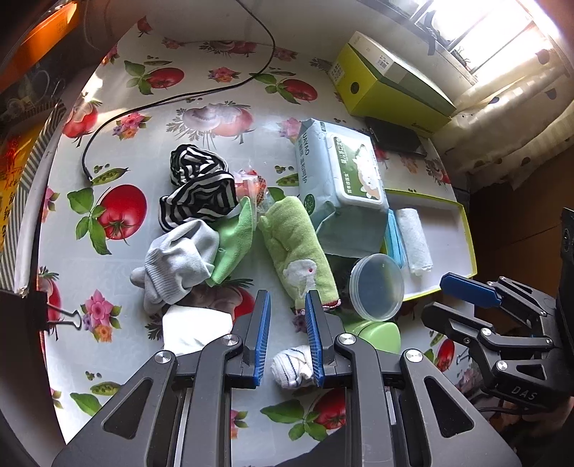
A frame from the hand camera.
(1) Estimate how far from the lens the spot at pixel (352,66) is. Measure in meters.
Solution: ~0.311 meters
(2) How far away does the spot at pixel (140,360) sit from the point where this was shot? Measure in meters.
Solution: ~0.170 meters
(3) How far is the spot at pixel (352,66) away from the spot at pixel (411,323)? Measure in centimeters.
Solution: ~46.6 centimeters
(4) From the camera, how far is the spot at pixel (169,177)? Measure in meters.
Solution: ~0.228 meters
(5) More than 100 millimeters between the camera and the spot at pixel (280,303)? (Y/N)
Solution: Y
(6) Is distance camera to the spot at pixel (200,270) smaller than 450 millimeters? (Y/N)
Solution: Y
